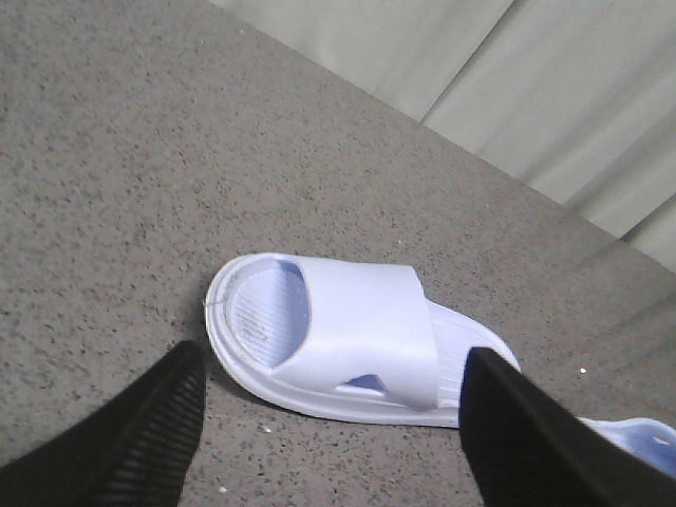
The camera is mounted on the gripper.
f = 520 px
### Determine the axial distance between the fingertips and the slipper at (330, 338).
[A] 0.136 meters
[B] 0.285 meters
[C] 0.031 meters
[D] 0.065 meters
[A]

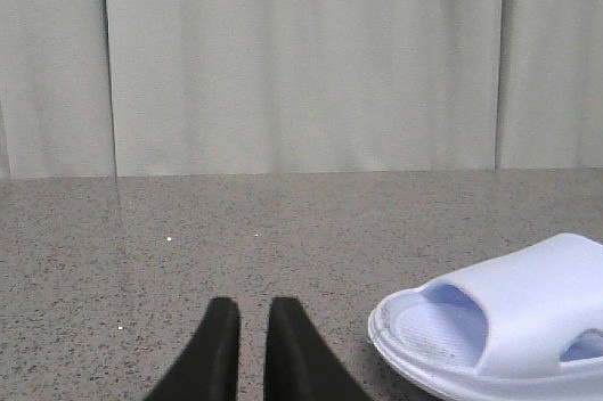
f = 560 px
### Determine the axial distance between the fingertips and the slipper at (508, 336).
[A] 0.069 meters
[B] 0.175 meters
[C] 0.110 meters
[C]

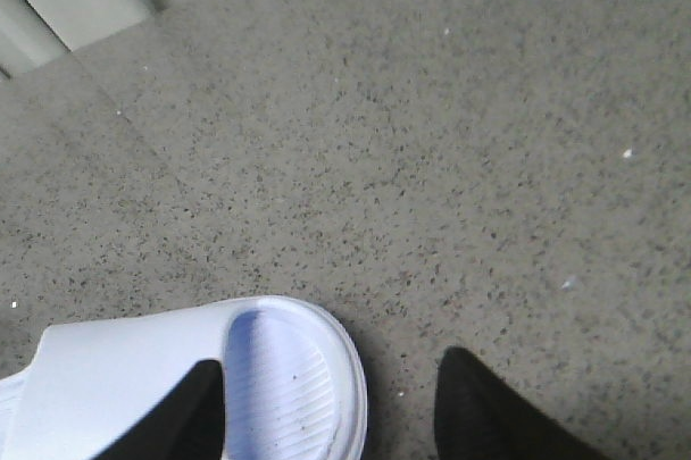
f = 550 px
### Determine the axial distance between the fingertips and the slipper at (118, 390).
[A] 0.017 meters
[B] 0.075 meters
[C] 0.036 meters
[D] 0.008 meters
[B]

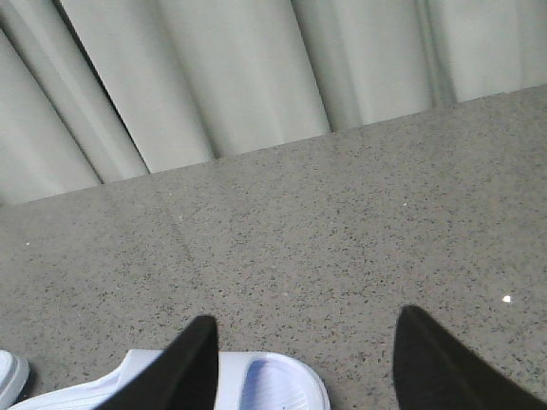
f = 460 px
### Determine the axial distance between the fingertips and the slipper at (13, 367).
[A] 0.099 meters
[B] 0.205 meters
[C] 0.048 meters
[B]

